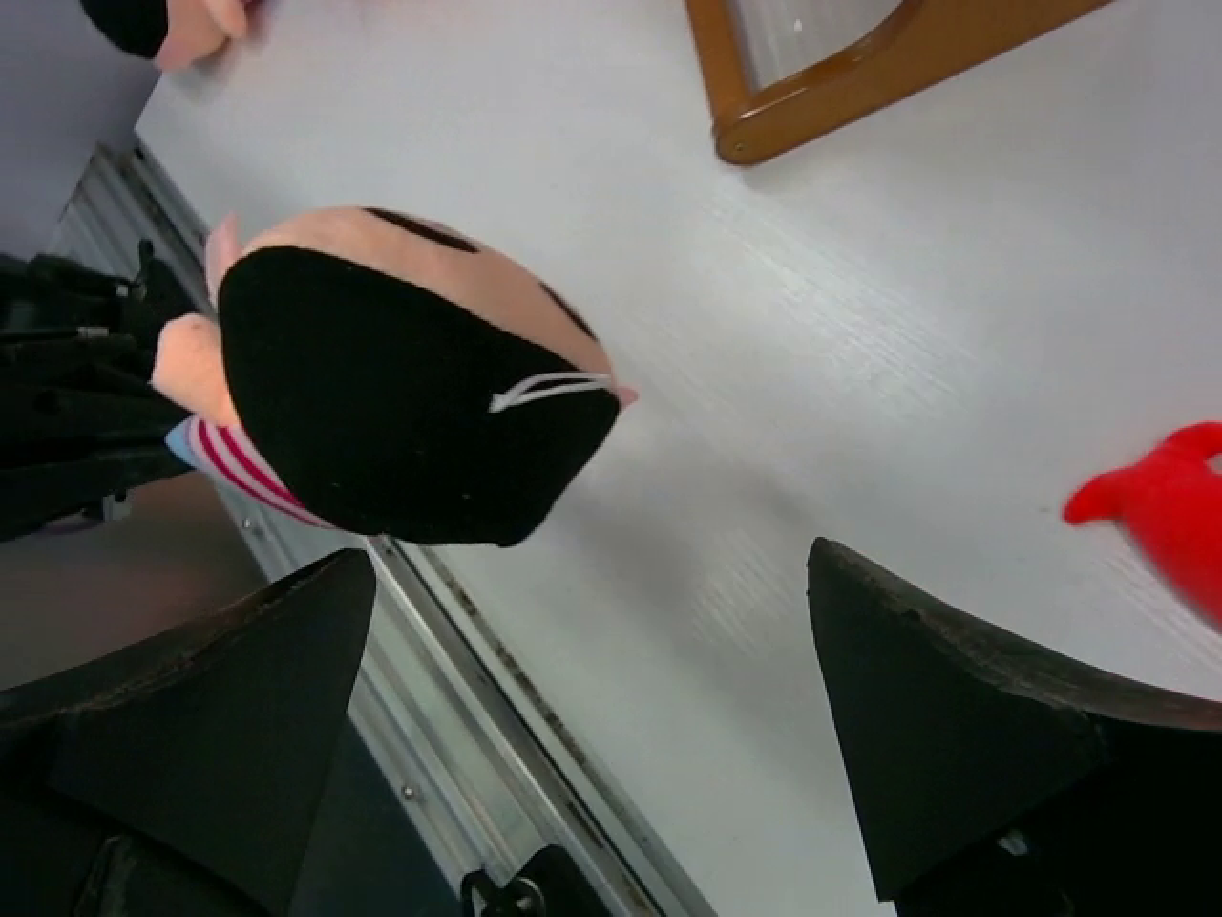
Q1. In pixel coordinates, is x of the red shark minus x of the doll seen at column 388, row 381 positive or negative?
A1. positive

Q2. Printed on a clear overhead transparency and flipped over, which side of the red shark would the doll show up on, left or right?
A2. right

